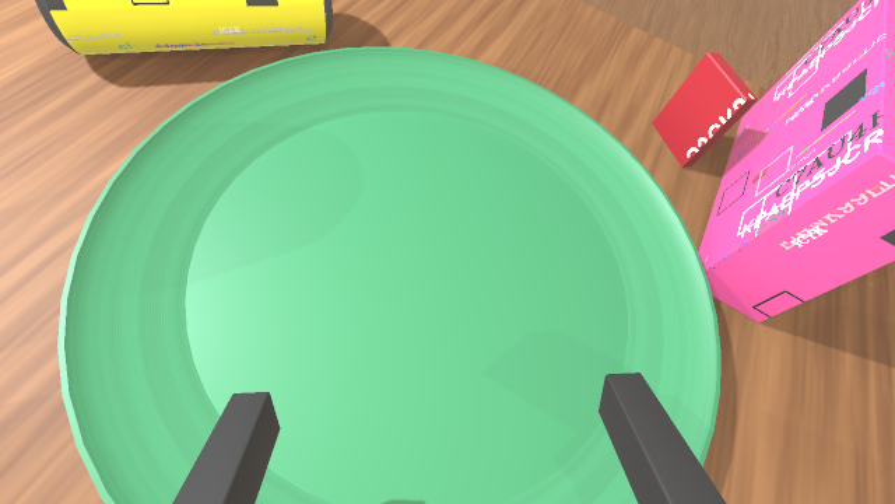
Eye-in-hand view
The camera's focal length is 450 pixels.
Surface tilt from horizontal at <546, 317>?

0°.

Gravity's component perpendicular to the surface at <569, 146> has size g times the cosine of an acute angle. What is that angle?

21°.

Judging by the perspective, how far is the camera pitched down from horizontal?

59°.

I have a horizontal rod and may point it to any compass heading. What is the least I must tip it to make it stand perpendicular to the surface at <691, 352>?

64°.

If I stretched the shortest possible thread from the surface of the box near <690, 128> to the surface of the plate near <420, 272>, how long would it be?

5 cm.

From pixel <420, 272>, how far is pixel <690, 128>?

19 cm.

